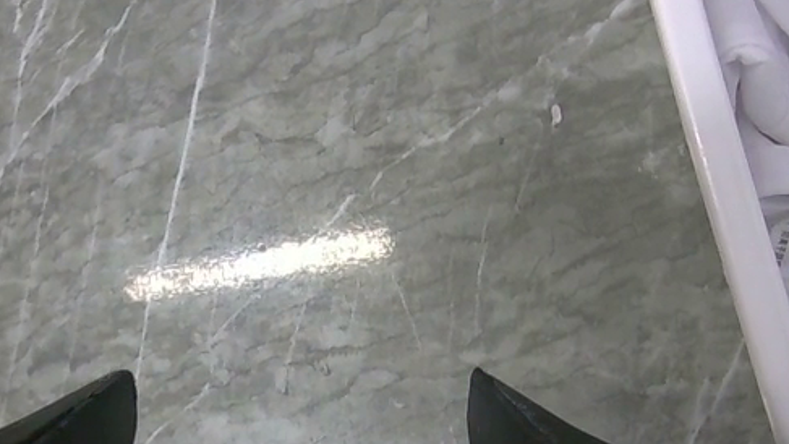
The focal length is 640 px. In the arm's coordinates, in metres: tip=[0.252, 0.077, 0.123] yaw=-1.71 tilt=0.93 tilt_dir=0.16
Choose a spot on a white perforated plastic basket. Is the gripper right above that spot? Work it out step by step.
White perforated plastic basket: pixel (788, 394)
Going straight down, the gripper lands at: (414, 356)
Offset right in the picture ≈ 0.104 m
Offset up in the picture ≈ 0.001 m
Picture right, in the arm's axes = (cos(yaw), sin(yaw)) = (cos(-1.71), sin(-1.71)) = (-0.139, -0.990)
Picture up, in the arm's axes = (-sin(yaw), cos(yaw)) = (0.990, -0.139)
Move = offset right × picture right + offset up × picture up = 0.104 × (-0.139, -0.990) + 0.001 × (0.990, -0.139) = (-0.013, -0.103) m
Goal = tip + move = (0.252, 0.077) + (-0.013, -0.103) = (0.239, -0.026) m
Length of the move = √((-0.013)² + (-0.103)²) = 0.104 m
Lined up (within 0.02 m)? 0.104 ≥ 0.02, so no
